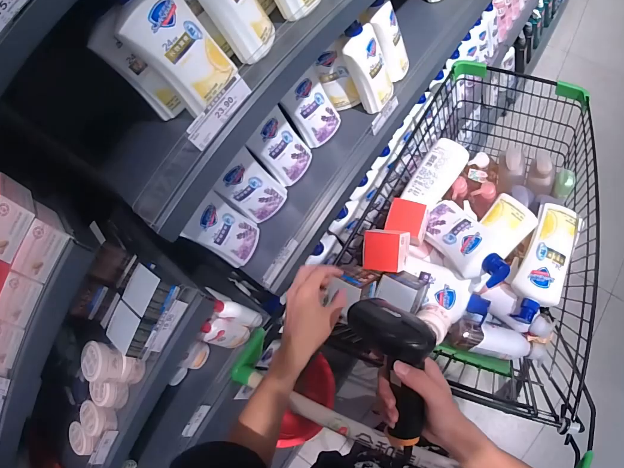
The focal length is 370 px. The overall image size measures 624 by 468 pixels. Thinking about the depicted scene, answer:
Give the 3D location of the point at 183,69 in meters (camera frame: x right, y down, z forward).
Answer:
(-0.170, -0.210, 0.420)

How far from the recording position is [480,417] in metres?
1.11

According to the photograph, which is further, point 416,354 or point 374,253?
point 374,253

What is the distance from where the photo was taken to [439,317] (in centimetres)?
60.9

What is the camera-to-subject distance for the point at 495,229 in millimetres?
627

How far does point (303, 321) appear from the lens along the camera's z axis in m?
0.46

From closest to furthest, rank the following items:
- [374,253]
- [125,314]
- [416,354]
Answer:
[416,354], [125,314], [374,253]

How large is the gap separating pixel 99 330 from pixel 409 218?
60.0 centimetres

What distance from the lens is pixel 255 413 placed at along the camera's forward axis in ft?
1.33

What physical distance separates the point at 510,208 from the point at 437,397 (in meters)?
0.47

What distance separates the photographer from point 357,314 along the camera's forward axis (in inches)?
15.33

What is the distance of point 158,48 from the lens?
38.1 cm

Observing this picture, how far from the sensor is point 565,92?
2.189 feet

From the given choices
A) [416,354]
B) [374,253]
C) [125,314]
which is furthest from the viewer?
[374,253]

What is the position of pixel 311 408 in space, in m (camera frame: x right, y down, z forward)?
(-0.005, 0.229, 0.447)

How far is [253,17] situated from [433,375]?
0.51 metres

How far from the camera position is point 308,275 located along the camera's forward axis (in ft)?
1.64

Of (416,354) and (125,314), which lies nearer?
(416,354)

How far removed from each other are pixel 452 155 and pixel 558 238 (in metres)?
0.29

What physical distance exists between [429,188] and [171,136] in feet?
1.67

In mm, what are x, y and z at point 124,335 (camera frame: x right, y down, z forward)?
(-299, 155, 510)

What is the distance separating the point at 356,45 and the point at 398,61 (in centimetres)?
16.8
